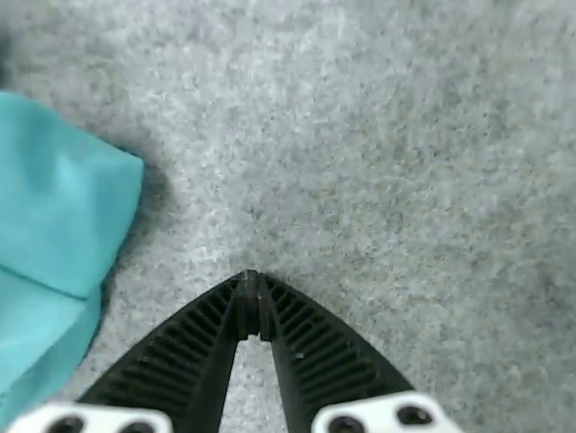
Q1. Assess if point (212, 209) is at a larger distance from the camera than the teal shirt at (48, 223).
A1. yes

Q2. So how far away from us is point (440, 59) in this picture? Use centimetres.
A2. It's roughly 12.0 cm from the lens.

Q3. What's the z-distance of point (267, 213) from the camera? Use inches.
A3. That's 4.9 in.

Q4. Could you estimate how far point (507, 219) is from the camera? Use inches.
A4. It's 5.0 in away.

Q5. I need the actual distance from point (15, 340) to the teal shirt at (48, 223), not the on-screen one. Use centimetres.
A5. About 2.8 cm apart.

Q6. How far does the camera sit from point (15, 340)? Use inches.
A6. Maybe 3.9 in.

